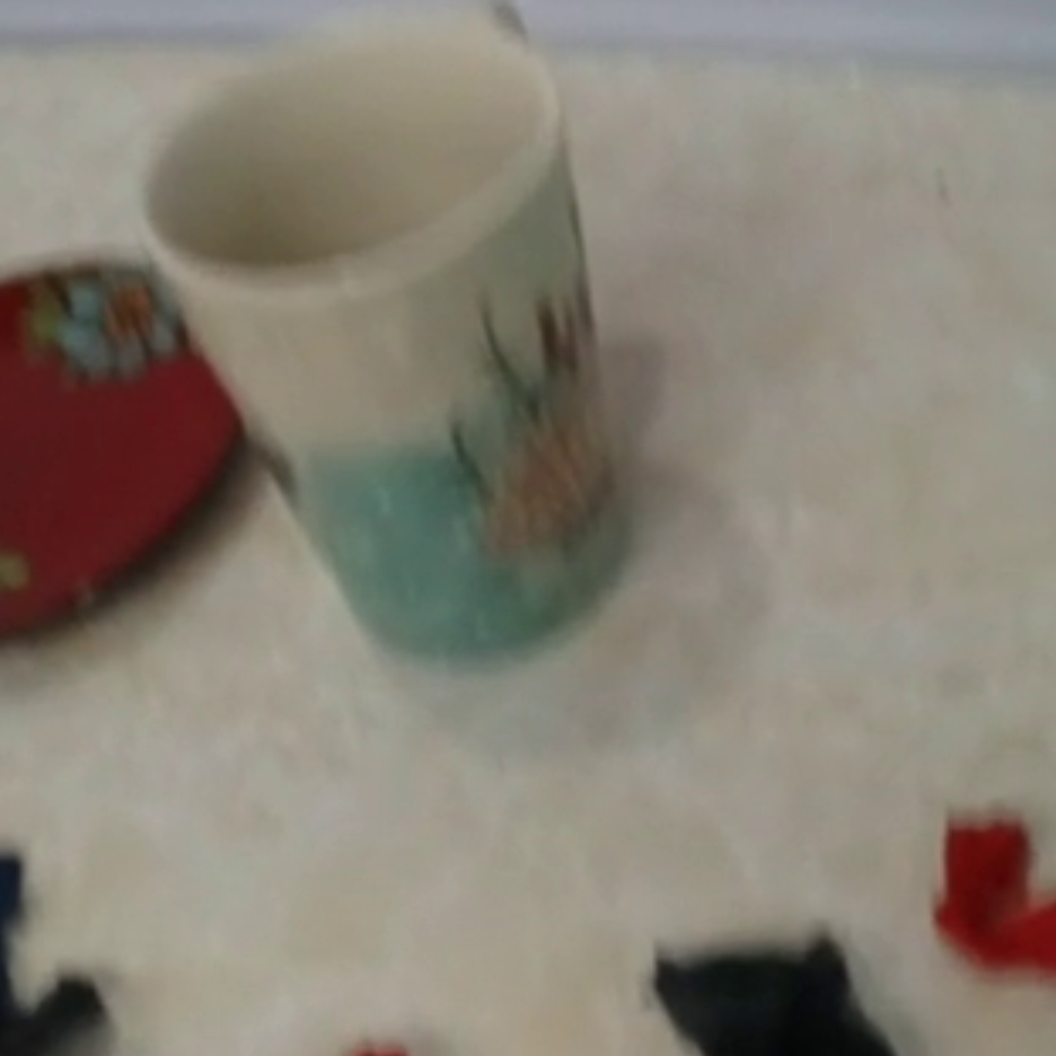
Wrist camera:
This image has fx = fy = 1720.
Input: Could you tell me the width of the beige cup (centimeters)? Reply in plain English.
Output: Probably around 8.0 cm.
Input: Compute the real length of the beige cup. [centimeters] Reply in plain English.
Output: It comes to about 14.9 cm.
